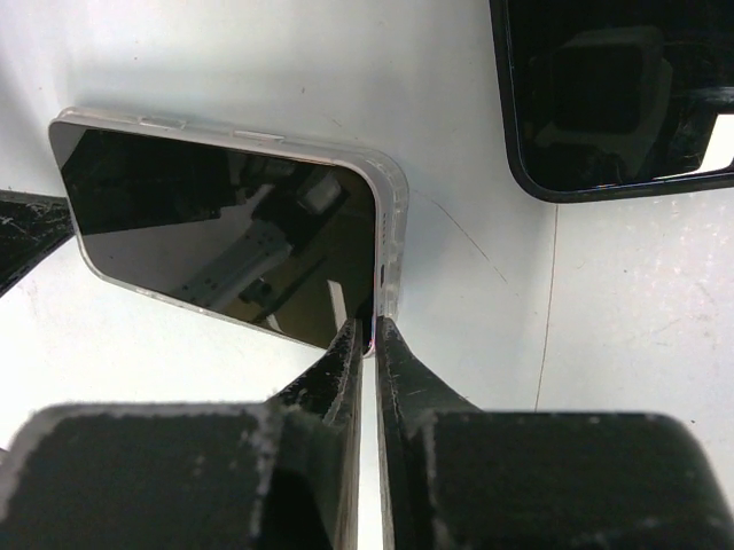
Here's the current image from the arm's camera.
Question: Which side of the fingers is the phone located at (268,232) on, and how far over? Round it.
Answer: 0.03 m left

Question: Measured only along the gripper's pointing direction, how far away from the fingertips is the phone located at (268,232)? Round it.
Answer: 0.03 m

